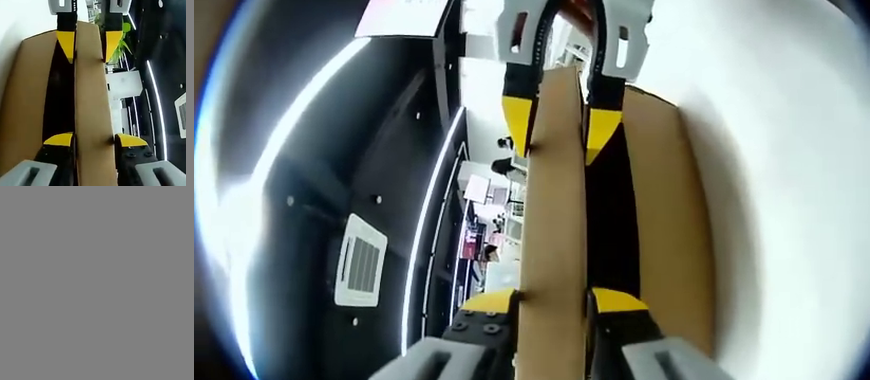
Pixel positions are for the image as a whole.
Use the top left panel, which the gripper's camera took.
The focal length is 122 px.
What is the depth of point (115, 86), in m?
5.269
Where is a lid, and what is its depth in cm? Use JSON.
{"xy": [91, 100], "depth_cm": 13.1}
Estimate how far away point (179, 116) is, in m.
2.221
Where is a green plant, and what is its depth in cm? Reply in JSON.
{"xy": [126, 27], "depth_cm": 62.3}
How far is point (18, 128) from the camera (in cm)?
12.4
